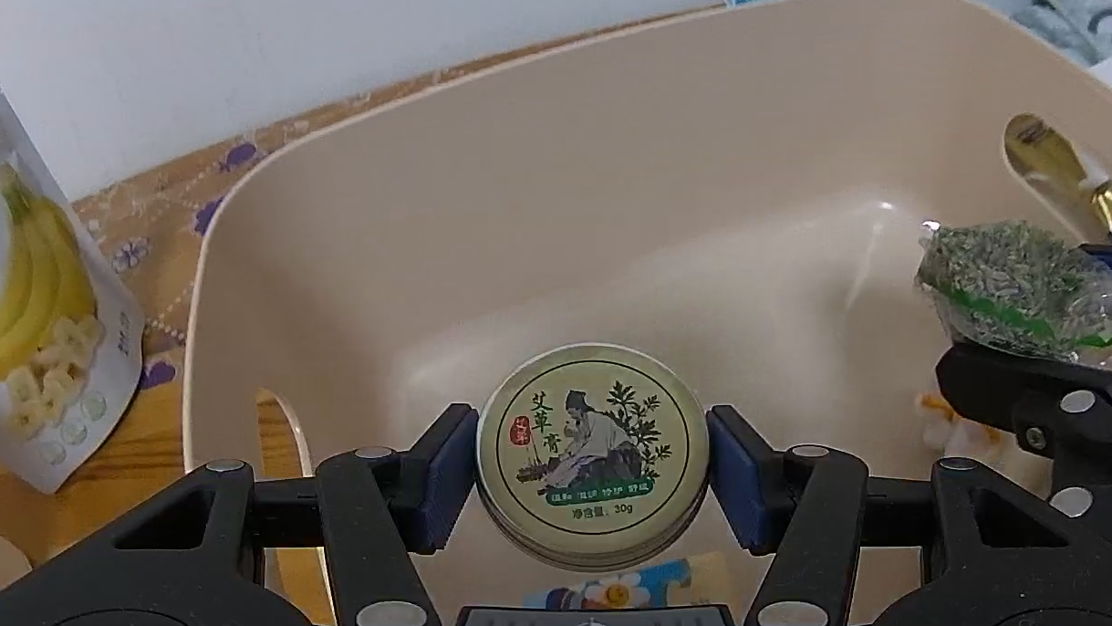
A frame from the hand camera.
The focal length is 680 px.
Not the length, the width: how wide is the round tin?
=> Around 1.9 inches.
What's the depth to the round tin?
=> Around 5.4 inches.
